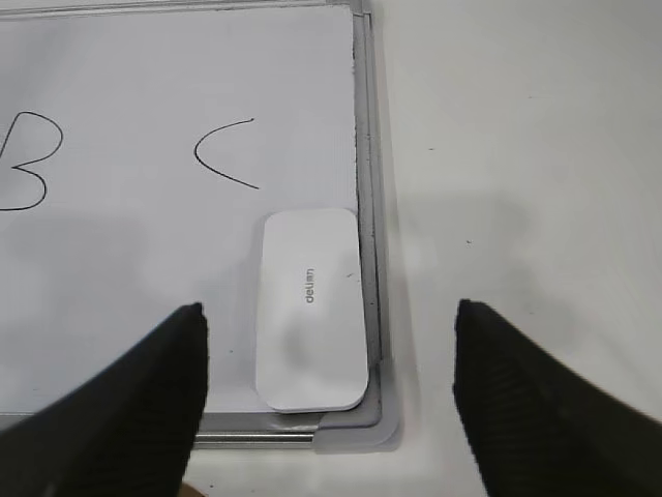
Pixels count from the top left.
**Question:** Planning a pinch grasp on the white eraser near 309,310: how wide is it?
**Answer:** 5.8 centimetres.

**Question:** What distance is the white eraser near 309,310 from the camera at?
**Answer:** 27.9 centimetres.

